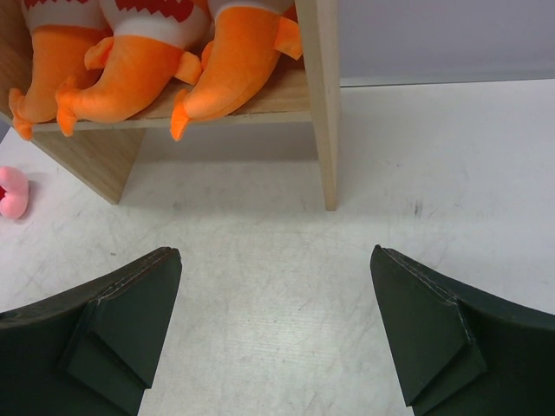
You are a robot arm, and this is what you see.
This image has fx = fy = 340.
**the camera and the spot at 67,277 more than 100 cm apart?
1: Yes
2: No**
2: No

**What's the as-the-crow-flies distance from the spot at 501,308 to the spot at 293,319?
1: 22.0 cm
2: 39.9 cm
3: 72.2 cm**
2: 39.9 cm

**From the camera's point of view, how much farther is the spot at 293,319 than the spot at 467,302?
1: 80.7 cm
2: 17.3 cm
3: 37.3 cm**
3: 37.3 cm

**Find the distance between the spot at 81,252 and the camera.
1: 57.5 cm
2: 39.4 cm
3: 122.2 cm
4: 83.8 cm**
1: 57.5 cm

